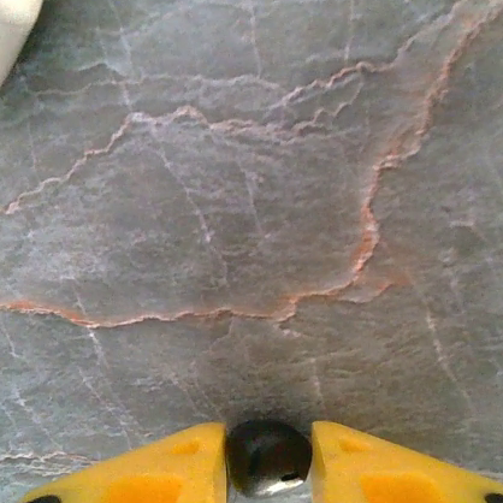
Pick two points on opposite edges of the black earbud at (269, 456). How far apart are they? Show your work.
True size: about 1.5 cm
Opposite edges: (265, 418), (273, 494)
Size in pixels = sqrt((273 - 265)^2 + (494 - 418)^2) = 76 px
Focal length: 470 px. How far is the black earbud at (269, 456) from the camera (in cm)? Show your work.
Depth = focal length * true size / size in pixels = 470 * 1.5 / 76 = 9.3 cm
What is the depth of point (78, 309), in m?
0.097
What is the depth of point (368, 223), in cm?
7.6
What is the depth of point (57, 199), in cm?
8.9
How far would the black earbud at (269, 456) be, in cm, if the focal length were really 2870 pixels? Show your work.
Depth = focal length * true size / size in pixels = 2870 * 1.5 / 76 = 56.6 cm
